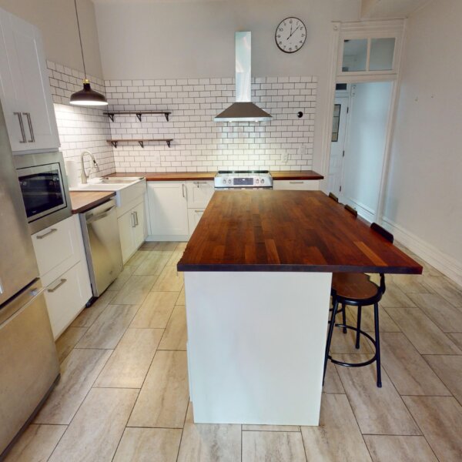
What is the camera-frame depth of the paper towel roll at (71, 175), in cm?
320.7
